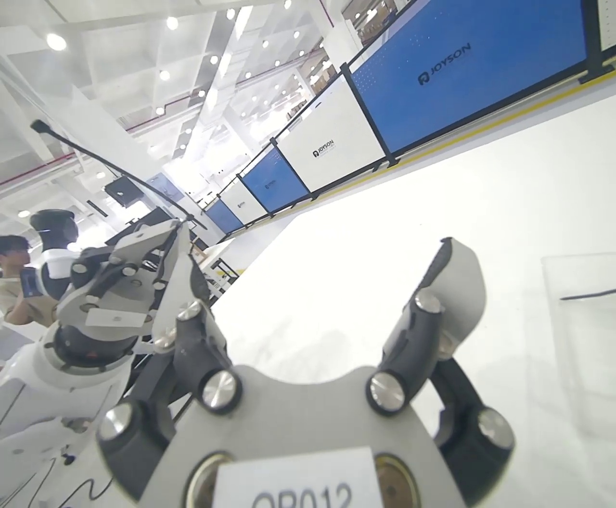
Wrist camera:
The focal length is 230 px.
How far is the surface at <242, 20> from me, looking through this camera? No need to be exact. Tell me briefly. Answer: Somewhere near 5.5 meters.
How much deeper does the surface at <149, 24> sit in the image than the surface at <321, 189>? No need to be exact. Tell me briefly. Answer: Estimated 1.3 meters.
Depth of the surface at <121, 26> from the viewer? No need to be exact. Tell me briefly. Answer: Roughly 4.2 meters.
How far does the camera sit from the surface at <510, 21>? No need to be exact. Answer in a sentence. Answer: That's 1.4 meters.
